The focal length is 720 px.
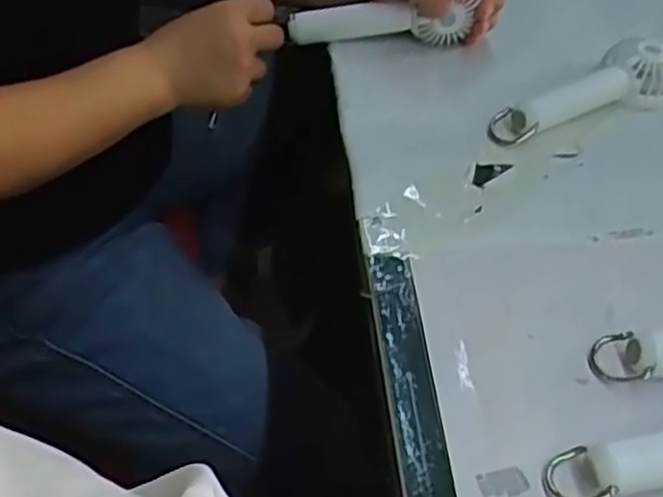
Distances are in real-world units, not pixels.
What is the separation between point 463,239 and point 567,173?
10.2cm

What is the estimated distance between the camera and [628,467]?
0.335 meters

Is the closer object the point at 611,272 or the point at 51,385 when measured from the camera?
the point at 611,272

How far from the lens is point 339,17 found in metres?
0.577

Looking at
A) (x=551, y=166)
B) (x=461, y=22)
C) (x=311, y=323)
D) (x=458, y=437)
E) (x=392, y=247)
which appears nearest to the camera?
(x=458, y=437)

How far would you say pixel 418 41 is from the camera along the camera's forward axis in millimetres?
578

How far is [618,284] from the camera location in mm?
435

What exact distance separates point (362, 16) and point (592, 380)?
0.331 metres

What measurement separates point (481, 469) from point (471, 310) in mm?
96

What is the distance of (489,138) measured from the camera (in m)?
0.510

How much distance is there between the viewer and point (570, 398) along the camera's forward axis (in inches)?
14.90

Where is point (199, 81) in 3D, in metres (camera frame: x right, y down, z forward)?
(-0.094, -0.119, 0.511)

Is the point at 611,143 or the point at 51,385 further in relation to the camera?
the point at 51,385

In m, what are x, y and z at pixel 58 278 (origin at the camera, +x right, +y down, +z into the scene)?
(-0.225, 0.025, 0.583)

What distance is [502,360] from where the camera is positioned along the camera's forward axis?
394mm

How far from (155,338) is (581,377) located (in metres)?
0.357

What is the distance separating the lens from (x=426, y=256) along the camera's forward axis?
17.27 inches

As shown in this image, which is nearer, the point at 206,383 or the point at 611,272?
the point at 611,272

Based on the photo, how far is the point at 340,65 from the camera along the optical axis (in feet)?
1.822

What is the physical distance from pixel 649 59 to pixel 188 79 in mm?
335

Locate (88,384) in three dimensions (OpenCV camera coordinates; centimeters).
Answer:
(-19.8, 11.1, 58.1)

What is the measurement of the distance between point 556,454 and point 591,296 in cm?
11.0

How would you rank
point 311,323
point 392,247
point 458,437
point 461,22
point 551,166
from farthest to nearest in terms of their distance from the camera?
point 311,323
point 461,22
point 551,166
point 392,247
point 458,437
